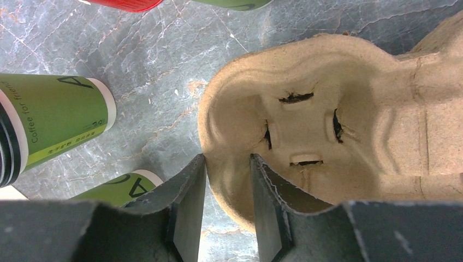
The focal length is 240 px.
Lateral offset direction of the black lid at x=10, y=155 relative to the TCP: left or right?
left
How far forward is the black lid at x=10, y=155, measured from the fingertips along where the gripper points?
0.5 cm
